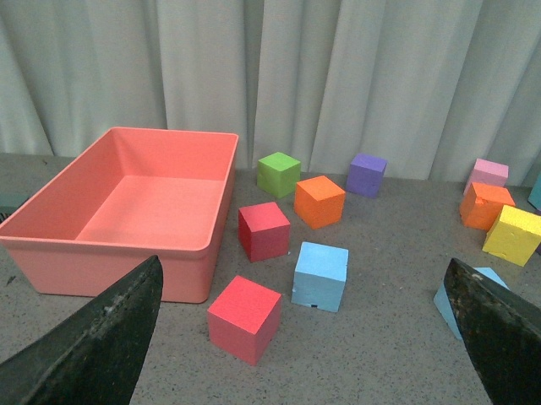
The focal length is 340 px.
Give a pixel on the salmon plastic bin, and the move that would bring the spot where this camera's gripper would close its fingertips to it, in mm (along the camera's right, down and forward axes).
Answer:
(85, 273), offset (-230, 61, 298)

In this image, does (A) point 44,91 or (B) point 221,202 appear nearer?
(B) point 221,202

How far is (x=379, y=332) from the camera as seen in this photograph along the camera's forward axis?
41.1cm

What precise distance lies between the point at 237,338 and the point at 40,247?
9.51 inches

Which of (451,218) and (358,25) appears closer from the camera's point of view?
(358,25)

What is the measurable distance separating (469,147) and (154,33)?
0.67 m

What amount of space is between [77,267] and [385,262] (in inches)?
16.58

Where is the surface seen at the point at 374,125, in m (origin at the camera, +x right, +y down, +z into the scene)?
(0.218, -0.171, 0.701)

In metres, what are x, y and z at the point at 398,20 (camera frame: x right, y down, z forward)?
(0.227, -0.331, 0.591)

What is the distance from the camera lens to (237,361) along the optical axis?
370 millimetres

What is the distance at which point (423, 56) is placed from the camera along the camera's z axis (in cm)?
60.9

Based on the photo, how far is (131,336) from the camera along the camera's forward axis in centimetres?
8.1

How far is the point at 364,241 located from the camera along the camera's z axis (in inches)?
21.95

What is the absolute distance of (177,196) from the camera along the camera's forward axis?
0.64 m

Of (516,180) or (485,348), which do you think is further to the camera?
(516,180)

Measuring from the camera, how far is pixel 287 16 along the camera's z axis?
1.890ft

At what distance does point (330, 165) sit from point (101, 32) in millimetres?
512

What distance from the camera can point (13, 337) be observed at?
381 millimetres
